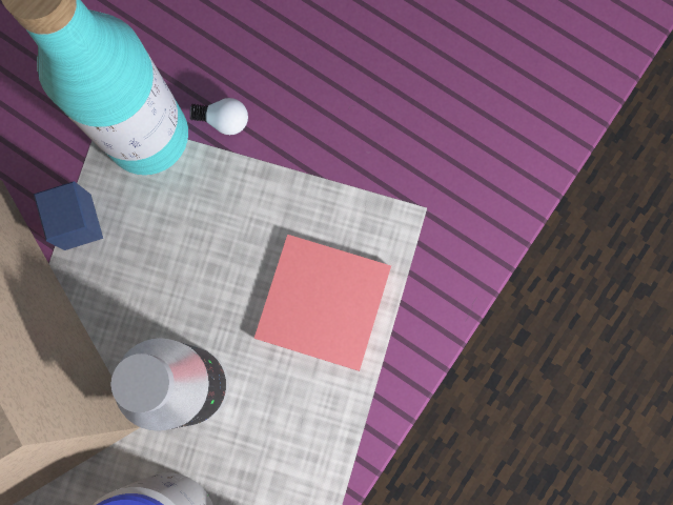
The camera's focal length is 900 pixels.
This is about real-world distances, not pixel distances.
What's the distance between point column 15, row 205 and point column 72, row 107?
16.3 cm
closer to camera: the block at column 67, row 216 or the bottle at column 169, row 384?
The bottle
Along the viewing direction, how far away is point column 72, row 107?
49.2 cm
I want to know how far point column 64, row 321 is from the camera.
57.5 cm
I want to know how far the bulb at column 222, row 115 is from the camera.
61.3 cm
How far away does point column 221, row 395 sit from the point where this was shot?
57.6 cm
